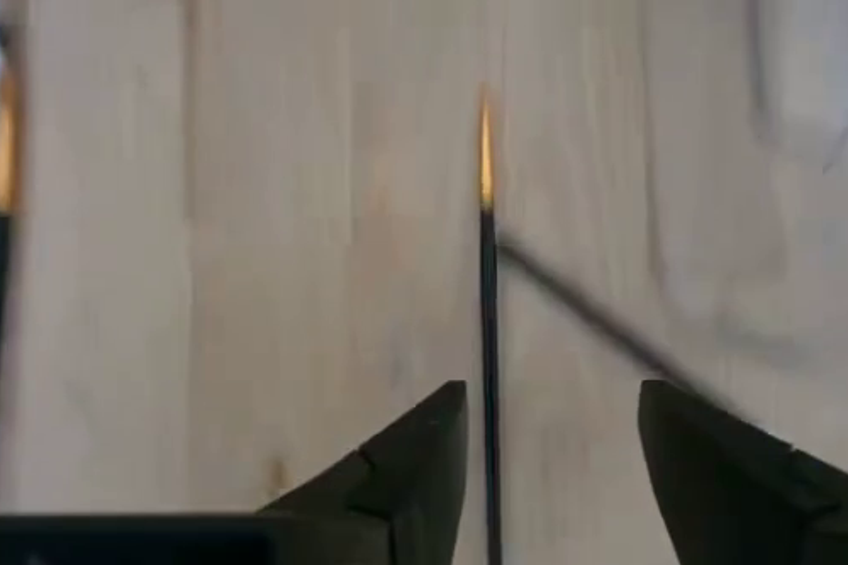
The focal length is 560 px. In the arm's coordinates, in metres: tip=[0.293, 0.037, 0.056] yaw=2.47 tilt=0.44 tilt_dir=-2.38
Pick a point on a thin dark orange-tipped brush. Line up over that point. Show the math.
Thin dark orange-tipped brush: at (489, 306)
Where the gripper would land: (525, 380)
Offset right in the image ≈ -0.012 m
Offset up in the image ≈ 0.023 m
Image right, in the arm's axes = (cos(yaw), sin(yaw)) = (cos(2.47), sin(2.47)) = (-0.783, 0.622)
Image up, in the arm's axes = (-sin(yaw), cos(yaw)) = (-0.622, -0.783)
Move = offset right × image right + offset up × image up = -0.012 × (-0.783, 0.622) + 0.023 × (-0.622, -0.783) = (-0.005, -0.025) m
Goal = tip + move = (0.293, 0.037) + (-0.005, -0.025) = (0.288, 0.012) m
Distance to move = √((-0.005)² + (-0.025)²) = 0.025 m
Lined up to begin with (within 0.02 m)? 0.025 ≥ 0.02, so no
